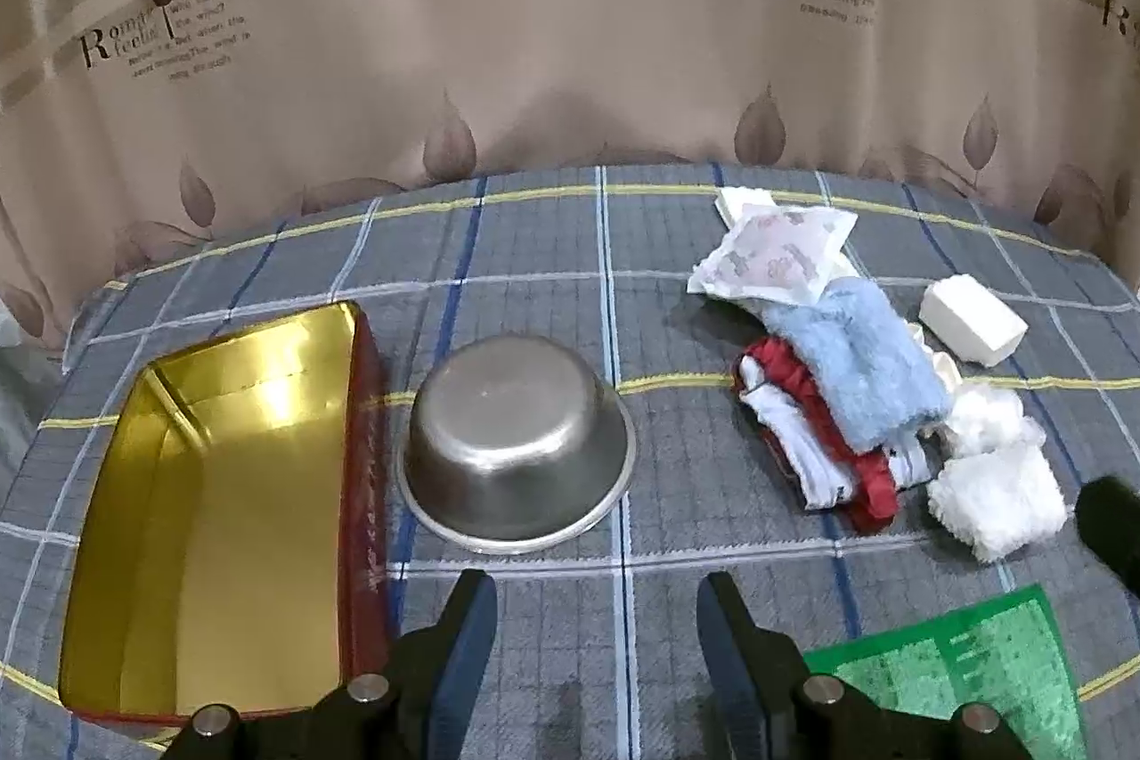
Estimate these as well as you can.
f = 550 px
is the steel bowl thinner than 2 inches across
Format: JSON
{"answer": false}
Find the real distance, not the image one, between the steel bowl at (517, 453) and the fluffy white cloth at (1002, 498). [inches] Format: JSON
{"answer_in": 9.3}
i need the depth for the steel bowl
[inches] Format: JSON
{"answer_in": 9.4}
Which has the larger depth value, the fluffy white cloth at (1002, 498) or the white foam block at (972, 321)? Format: JSON
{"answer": "white foam block"}
